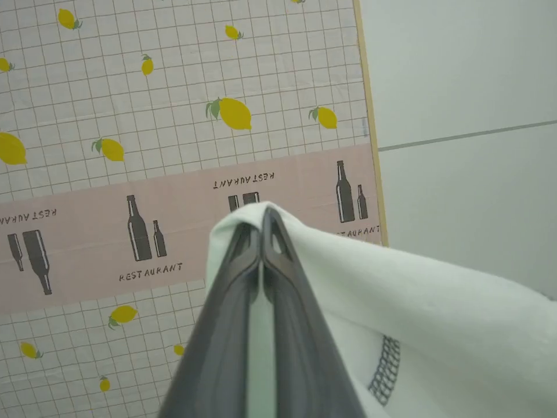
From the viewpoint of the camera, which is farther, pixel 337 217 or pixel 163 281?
pixel 337 217

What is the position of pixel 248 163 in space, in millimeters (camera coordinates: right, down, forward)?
(-86, -129, 788)

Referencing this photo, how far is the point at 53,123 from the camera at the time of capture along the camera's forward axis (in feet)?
2.150

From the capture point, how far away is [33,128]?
0.645 meters

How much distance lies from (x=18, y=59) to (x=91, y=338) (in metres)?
0.764

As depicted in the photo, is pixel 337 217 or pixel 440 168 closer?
pixel 337 217

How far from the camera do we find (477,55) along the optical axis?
3.111 feet

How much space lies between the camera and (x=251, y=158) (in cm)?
78.8

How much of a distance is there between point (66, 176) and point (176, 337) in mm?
538

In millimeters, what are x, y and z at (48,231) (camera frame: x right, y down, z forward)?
(-608, 61, 686)

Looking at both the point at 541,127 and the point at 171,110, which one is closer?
the point at 171,110

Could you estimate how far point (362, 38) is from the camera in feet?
2.716

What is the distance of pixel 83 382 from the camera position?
2.484 ft

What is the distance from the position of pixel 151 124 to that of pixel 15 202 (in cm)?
40.8

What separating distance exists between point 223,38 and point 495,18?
2.973ft

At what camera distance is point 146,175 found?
0.728 meters

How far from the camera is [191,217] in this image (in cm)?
76.9
